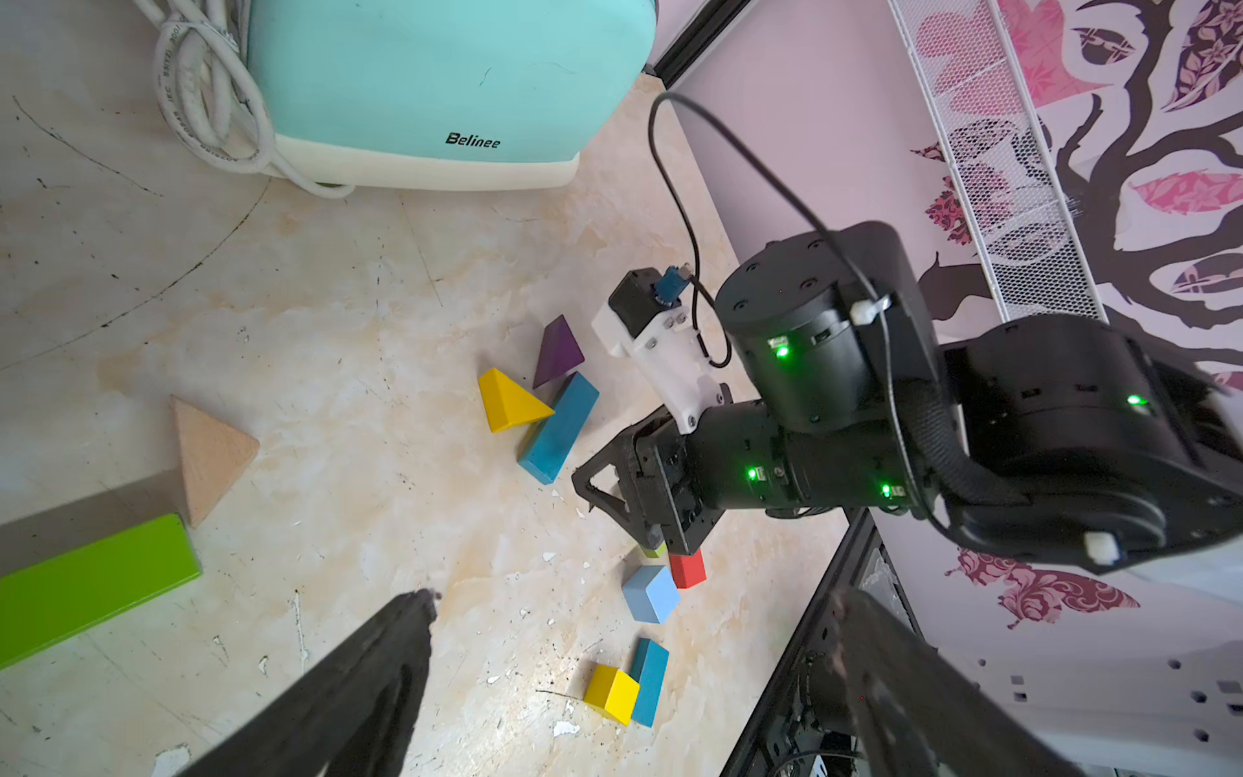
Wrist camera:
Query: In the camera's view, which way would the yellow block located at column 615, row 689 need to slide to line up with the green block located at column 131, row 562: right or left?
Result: Left
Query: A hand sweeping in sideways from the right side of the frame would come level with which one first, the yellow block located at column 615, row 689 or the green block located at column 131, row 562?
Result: The yellow block
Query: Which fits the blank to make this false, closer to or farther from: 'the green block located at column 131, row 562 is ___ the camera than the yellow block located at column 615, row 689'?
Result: Farther from
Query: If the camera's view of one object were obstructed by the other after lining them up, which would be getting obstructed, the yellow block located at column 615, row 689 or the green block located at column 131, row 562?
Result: The yellow block
